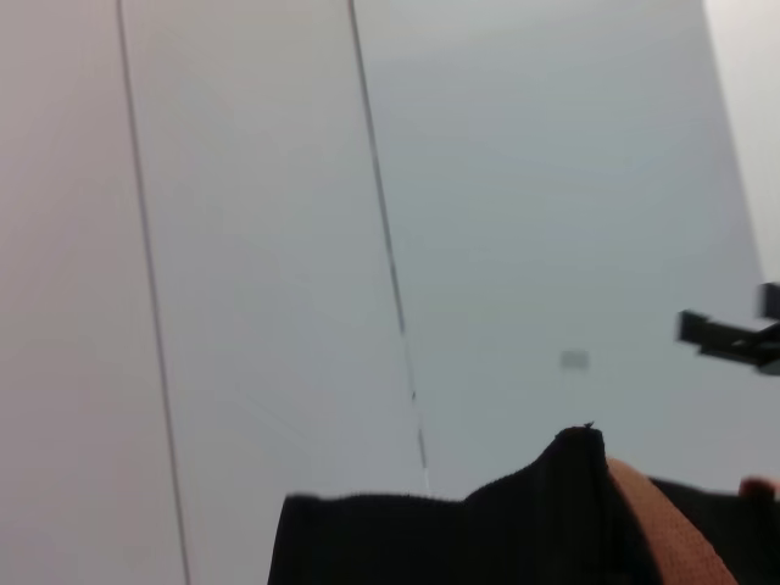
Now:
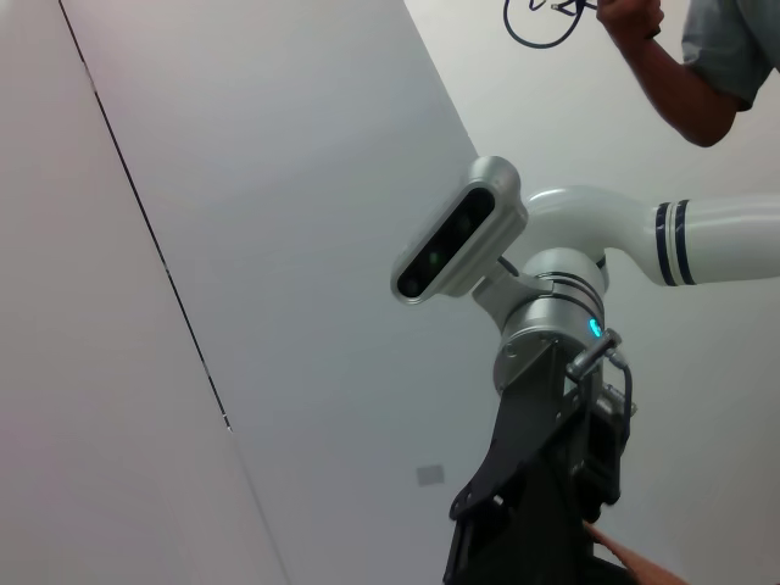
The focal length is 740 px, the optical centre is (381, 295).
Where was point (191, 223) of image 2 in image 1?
[398, 74]
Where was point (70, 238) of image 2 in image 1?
[288, 64]
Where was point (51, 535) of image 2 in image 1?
[230, 313]
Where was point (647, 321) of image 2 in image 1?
out of view
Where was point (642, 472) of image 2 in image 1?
out of view
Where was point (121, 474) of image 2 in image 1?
[294, 283]
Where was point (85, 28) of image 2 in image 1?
out of view
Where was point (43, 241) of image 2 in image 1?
[265, 62]
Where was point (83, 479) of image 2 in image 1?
[263, 277]
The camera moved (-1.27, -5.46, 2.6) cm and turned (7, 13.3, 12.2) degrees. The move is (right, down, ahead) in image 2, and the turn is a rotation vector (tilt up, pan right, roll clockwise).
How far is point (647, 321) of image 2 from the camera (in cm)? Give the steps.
Match in image 1: out of view, so can't triangulate
Estimated depth ≈ 153.9 cm
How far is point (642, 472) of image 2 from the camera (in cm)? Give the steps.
Match in image 1: out of view, so can't triangulate
Estimated depth ≈ 153.4 cm
